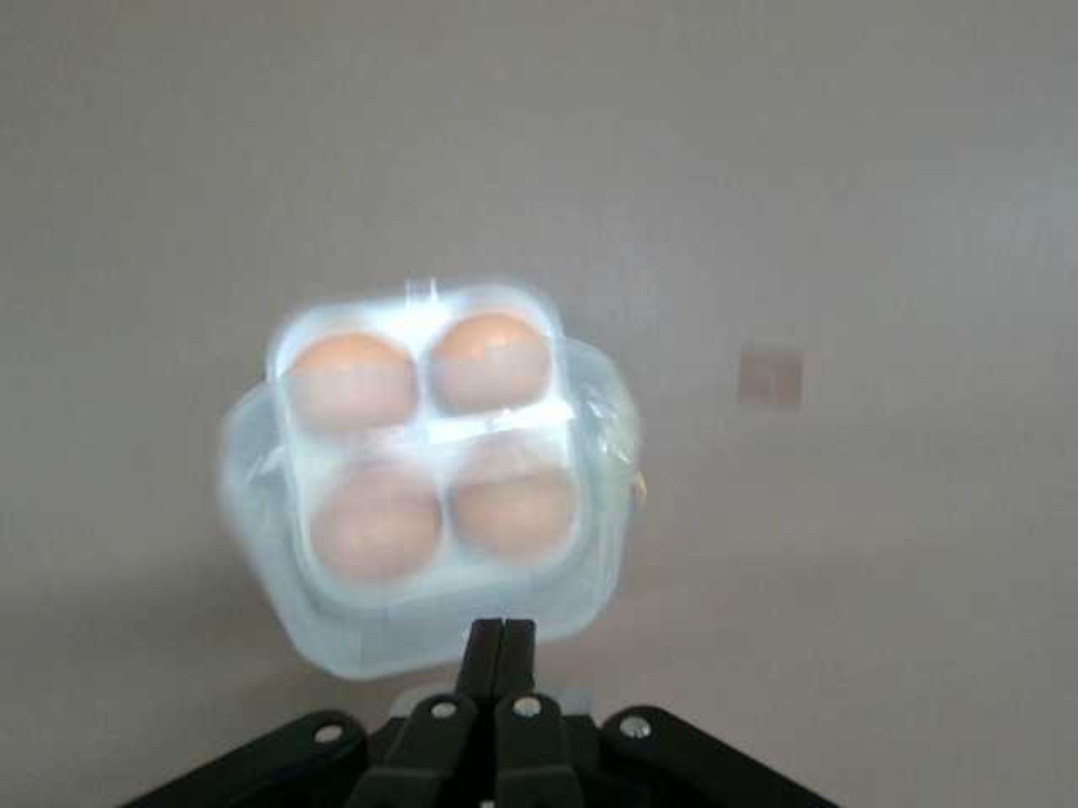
Operator: Set the gripper width for the egg at <492, 357>: how wide is it? Tell me briefly.
Robot: 1.5 inches wide.
